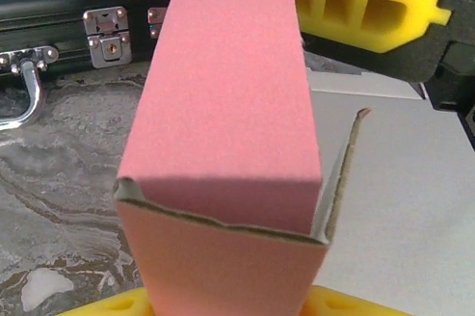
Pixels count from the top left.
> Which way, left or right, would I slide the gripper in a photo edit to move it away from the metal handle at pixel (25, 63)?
right
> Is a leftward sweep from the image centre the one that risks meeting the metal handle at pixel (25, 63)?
yes
